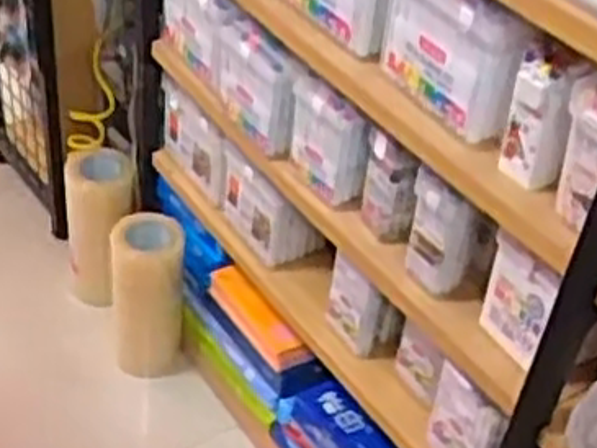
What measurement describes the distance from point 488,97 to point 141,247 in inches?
32.72

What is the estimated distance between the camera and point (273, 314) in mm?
1770

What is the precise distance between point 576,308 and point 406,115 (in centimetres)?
30.0

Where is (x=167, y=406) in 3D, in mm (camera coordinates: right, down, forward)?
(-231, 323, 1896)

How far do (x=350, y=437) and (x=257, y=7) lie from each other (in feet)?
2.130

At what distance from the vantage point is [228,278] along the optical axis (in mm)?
1796

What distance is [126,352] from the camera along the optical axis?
195.3 cm

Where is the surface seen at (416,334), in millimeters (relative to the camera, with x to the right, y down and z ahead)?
(150, 144, 1437)

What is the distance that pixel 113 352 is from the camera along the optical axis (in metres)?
2.000

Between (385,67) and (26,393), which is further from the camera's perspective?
(26,393)

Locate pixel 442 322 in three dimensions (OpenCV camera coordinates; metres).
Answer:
(0.177, 0.125, 1.391)

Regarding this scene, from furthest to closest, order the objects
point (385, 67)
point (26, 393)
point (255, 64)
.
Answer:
point (26, 393) → point (255, 64) → point (385, 67)

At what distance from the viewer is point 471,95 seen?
119.0cm

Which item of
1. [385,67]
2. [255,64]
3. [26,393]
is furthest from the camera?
[26,393]

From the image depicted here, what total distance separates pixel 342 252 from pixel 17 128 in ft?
3.435

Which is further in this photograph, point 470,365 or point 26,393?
point 26,393

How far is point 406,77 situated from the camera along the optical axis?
49.99 inches

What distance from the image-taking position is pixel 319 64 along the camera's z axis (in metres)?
1.420

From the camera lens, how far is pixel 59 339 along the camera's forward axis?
6.510 ft

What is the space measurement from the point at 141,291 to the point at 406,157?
691 millimetres

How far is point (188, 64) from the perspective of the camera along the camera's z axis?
1.705m

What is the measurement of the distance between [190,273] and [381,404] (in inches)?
19.52
